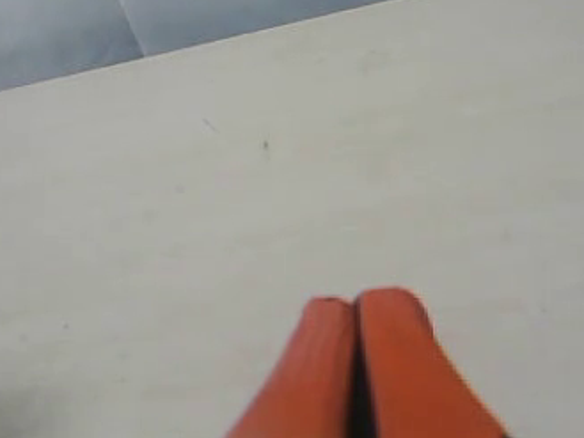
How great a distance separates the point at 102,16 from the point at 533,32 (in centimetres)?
35.3

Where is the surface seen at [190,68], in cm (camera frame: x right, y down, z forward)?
(-7.7, -11.5, 66.5)

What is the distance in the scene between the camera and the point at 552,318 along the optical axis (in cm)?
36.9

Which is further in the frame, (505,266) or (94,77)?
(94,77)

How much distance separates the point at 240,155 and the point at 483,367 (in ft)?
0.78

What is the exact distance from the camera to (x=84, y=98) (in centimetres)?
67.1

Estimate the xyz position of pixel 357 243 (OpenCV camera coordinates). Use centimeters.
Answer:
(3.3, 1.2, 44.3)

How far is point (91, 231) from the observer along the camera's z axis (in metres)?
0.52

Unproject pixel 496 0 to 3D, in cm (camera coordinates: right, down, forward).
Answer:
(14.9, -15.9, 62.1)

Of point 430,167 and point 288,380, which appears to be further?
point 430,167

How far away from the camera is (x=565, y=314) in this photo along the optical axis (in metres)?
0.37

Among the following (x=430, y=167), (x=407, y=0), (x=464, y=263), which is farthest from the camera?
(x=407, y=0)

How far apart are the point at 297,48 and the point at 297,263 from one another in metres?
0.25

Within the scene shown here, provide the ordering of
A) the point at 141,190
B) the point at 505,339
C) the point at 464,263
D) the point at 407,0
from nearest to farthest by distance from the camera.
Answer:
1. the point at 505,339
2. the point at 464,263
3. the point at 141,190
4. the point at 407,0

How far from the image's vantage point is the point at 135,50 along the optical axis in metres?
0.73

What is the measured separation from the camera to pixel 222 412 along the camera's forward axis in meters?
0.38

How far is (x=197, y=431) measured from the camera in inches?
14.82

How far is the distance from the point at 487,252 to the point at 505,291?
2.8cm

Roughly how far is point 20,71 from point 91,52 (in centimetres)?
6.3

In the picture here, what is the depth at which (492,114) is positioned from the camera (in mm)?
504

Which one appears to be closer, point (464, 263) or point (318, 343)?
point (318, 343)

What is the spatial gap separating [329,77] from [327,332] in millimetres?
504

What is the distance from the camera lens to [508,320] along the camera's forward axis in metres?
0.38
